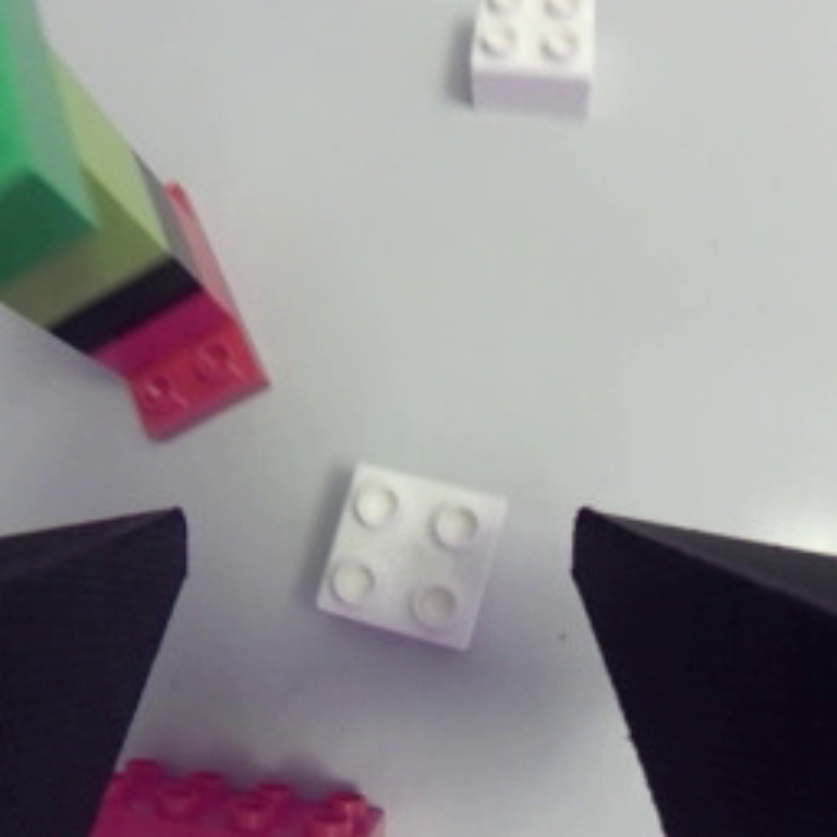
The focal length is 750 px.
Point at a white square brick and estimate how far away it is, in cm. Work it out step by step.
Pixel: (407, 570)
Edge pixels: (337, 535), (488, 576)
Size in the image = √((488 − 337)² + (576 − 535)²) = 156 px
True size ≈ 3.1 cm
Distance from the camera = focal length × true size ÷ size in the image = 750 × 3.1 ÷ 156 = 14.9 cm
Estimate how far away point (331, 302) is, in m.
0.183
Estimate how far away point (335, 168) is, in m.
0.196
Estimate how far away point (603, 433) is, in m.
0.162
